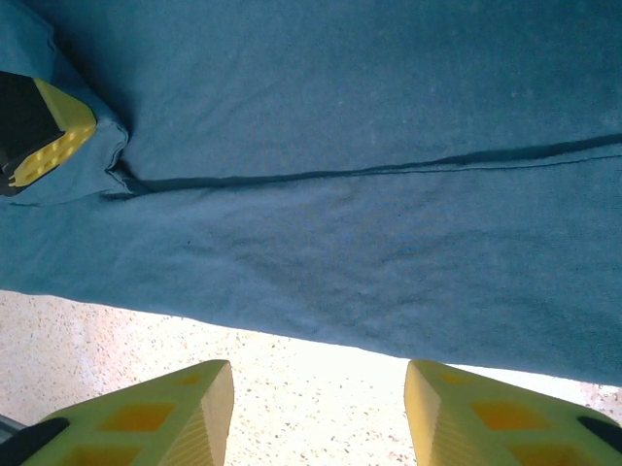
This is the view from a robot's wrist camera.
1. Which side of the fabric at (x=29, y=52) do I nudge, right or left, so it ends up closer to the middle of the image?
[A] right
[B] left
B
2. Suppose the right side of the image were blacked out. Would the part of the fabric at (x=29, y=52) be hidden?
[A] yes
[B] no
B
